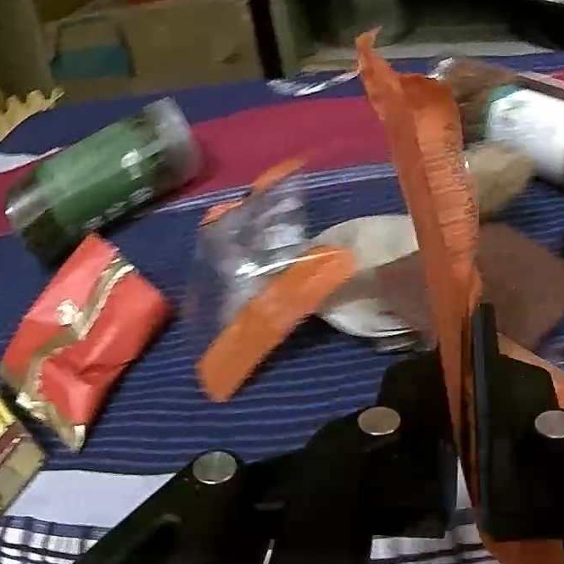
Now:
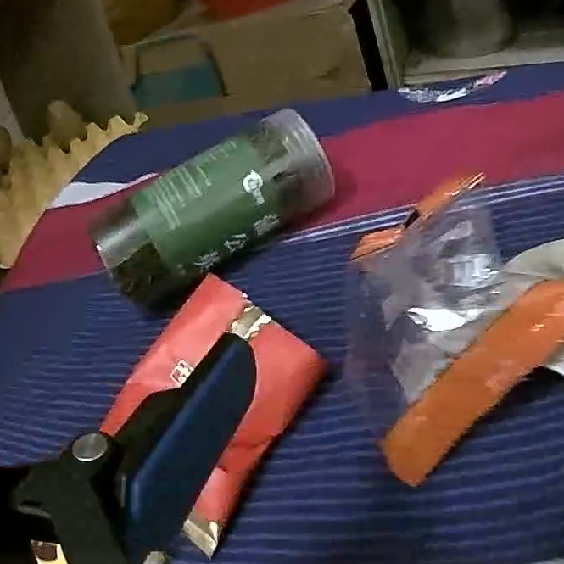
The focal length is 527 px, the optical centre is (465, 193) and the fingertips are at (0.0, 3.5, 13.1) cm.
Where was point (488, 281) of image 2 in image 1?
[291, 247]
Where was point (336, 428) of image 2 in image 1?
[173, 357]
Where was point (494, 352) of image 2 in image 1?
[277, 300]
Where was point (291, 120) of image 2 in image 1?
[167, 107]
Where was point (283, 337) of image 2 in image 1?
[139, 284]
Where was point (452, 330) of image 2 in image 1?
[250, 281]
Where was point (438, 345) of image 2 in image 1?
[243, 293]
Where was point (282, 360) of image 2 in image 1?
[137, 303]
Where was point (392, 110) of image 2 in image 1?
[261, 100]
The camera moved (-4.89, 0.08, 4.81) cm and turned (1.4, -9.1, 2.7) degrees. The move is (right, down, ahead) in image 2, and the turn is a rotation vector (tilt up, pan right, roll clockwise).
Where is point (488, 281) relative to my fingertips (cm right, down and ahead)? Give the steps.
Match in image 1: (291, 247)
Lens distortion: too large to triangulate
Depth ≈ 17.4 cm
Right of the camera = (x − centre x) × depth ÷ focal length = (488 − 465) × 17.4 ÷ 527 = 0.8 cm
Down from the camera = (y − centre y) × depth ÷ focal length = (281 − 193) × 17.4 ÷ 527 = 2.9 cm
Offset = (right, down, depth) − fingertips = (0.8, 2.9, 17.4) − (0.0, 3.5, 13.1) = (0.8, -0.6, 4.3) cm
Is that point where the fingertips would close? no
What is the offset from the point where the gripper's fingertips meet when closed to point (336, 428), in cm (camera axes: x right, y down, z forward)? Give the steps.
Match in image 1: (173, 357)
Lens distortion: too large to triangulate
Depth ≈ 17.4 cm
Right of the camera ≈ -4.7 cm
Down from the camera ≈ 8.6 cm
Offset = (right, down, depth) − fingertips = (-4.7, 8.6, 17.4) − (0.0, 3.5, 13.1) = (-4.7, 5.1, 4.3) cm
Is that point where the fingertips would close? no
